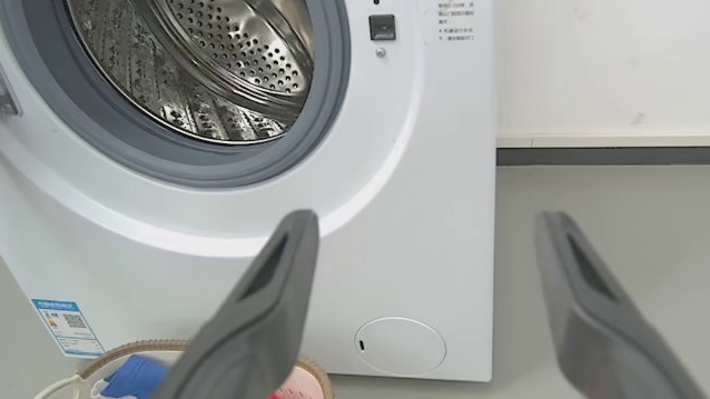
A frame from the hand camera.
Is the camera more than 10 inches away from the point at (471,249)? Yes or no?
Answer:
Yes.
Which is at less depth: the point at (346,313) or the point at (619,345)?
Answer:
That would be the point at (619,345).
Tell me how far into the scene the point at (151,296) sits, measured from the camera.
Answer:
Looks like 28.1 inches.
